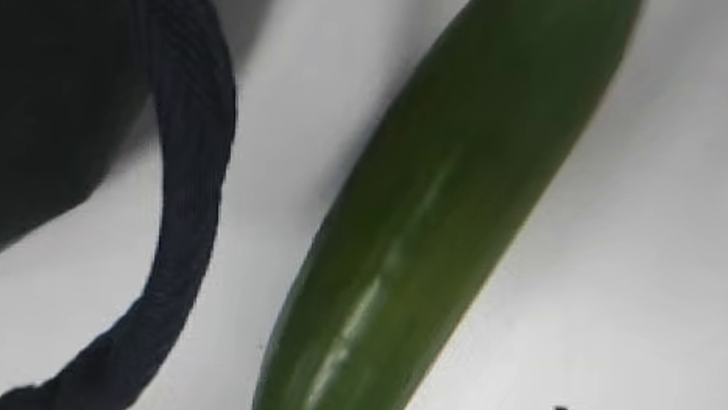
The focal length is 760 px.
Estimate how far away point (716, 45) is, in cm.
21.0
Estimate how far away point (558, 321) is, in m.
0.23
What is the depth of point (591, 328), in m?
0.23
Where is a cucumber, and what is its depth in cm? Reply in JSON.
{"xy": [493, 109], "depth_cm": 18.4}
